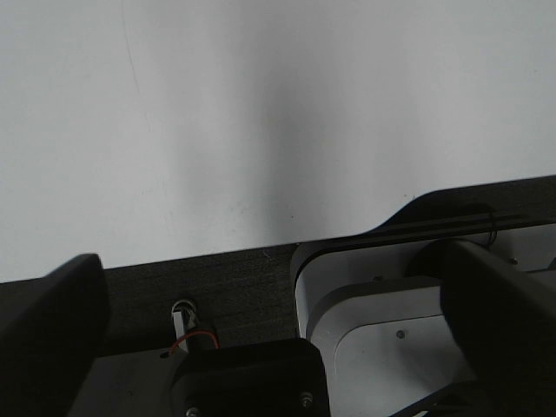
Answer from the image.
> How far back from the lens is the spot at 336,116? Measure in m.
0.290
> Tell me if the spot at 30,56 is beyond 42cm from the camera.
no
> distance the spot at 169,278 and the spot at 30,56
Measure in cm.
96.3
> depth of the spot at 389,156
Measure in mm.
294
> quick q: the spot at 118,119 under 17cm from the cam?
no
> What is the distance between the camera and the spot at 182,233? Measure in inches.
11.6
